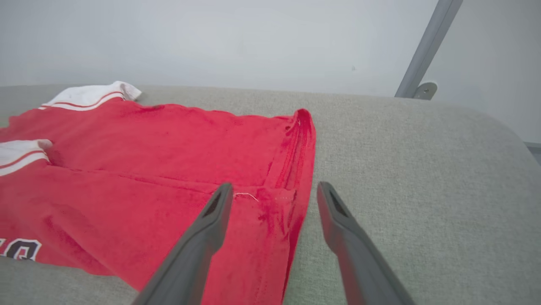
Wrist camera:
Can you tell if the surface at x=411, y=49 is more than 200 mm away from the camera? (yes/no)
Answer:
yes
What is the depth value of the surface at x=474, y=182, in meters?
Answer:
0.215 m
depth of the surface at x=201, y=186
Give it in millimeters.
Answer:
199 mm
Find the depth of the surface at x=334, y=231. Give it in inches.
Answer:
3.3 in
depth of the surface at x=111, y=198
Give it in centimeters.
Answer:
19.5 cm
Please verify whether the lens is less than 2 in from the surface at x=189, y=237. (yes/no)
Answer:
no
